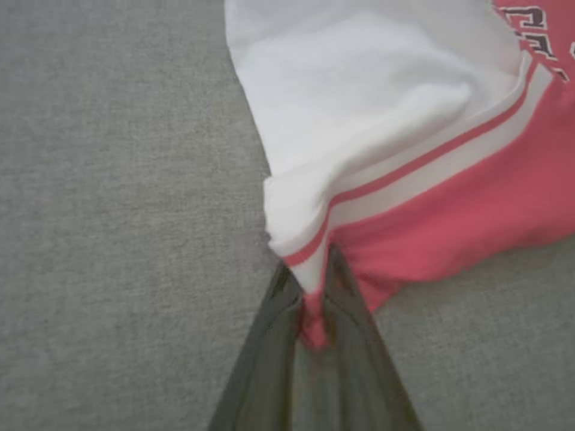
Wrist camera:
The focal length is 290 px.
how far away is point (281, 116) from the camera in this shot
about 4.5 inches
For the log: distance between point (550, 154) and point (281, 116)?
about 4.4 inches
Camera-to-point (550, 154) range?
about 4.4 inches
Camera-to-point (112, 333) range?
about 3.4 inches
